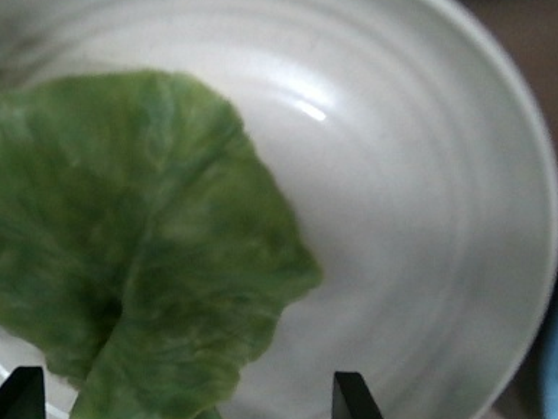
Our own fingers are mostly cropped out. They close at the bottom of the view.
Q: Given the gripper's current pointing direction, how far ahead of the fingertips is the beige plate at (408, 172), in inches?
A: around 0.4in
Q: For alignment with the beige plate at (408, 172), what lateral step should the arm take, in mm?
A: right by 65mm
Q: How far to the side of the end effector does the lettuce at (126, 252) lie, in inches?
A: left by 0.7in
